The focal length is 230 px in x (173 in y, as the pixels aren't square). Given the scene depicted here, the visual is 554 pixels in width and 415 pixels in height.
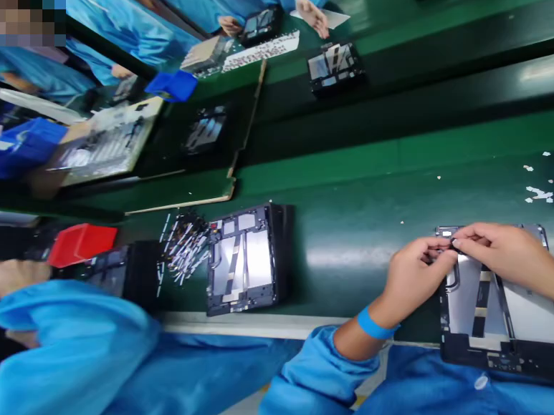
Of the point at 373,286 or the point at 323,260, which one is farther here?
the point at 323,260

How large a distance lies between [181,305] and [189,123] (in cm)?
72.5

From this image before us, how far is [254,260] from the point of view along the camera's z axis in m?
0.491

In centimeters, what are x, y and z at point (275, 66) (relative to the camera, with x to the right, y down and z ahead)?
(0.0, -59.0, 80.9)

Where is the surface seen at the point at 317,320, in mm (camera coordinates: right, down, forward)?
(69, 278, 431)

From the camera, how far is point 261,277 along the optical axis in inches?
18.20

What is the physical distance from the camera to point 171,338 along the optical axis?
78.2cm

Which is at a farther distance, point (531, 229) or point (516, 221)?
point (516, 221)

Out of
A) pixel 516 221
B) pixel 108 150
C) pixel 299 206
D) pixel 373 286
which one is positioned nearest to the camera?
pixel 516 221

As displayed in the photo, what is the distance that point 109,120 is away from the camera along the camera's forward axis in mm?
1383

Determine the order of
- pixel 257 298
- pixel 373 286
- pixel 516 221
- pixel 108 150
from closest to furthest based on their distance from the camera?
pixel 516 221 → pixel 373 286 → pixel 257 298 → pixel 108 150

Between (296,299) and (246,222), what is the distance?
225 mm

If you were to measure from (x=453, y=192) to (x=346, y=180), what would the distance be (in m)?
0.232

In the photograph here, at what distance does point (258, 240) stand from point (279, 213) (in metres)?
0.081

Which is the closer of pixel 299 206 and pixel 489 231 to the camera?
pixel 489 231

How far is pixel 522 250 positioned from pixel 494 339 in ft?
0.556

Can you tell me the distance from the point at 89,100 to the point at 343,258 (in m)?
1.746

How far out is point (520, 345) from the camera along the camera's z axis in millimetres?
182

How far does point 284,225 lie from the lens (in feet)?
1.687

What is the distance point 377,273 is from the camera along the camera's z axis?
1.205 feet

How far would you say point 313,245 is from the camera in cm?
47.9

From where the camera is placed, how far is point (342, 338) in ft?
0.974

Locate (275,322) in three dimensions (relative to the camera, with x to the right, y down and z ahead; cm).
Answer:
(-0.2, 29.5, 48.6)
